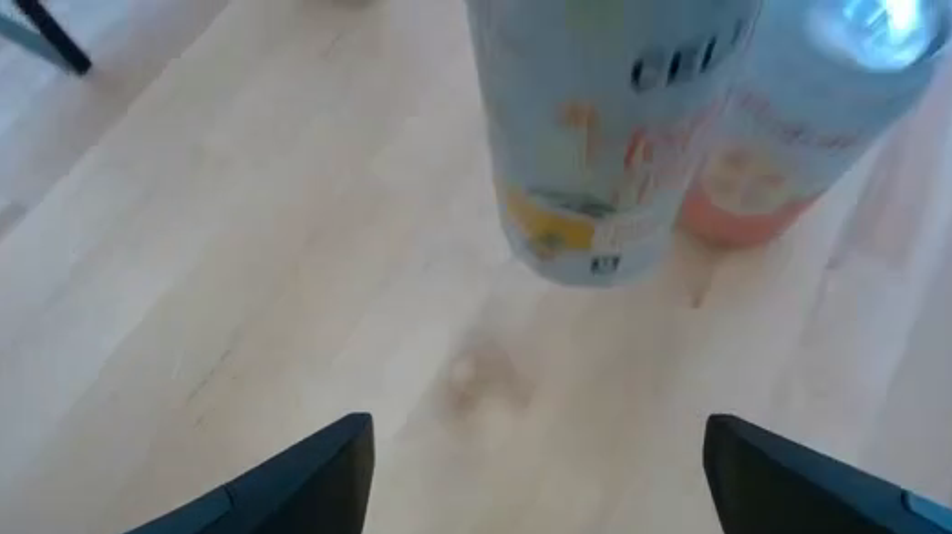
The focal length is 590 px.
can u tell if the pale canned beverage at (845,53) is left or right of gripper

right

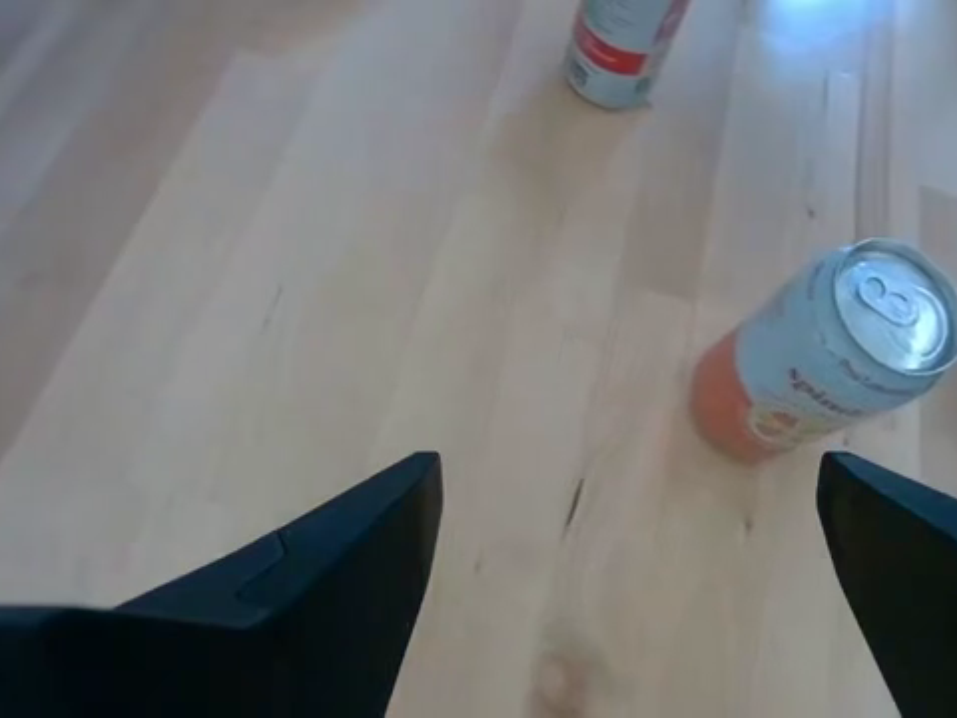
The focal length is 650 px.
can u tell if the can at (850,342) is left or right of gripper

right

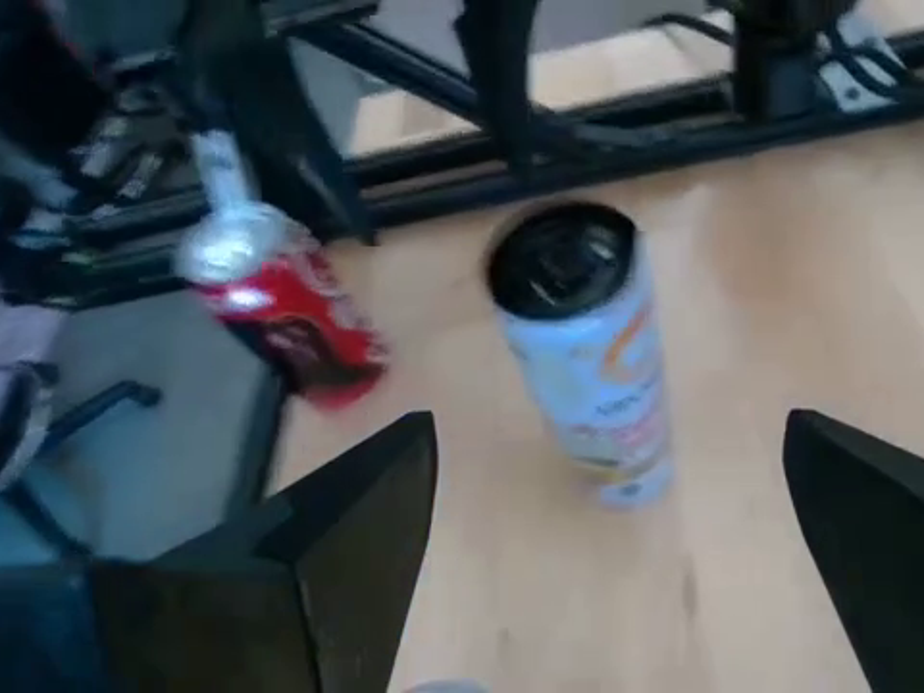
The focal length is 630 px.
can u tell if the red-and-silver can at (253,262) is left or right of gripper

left

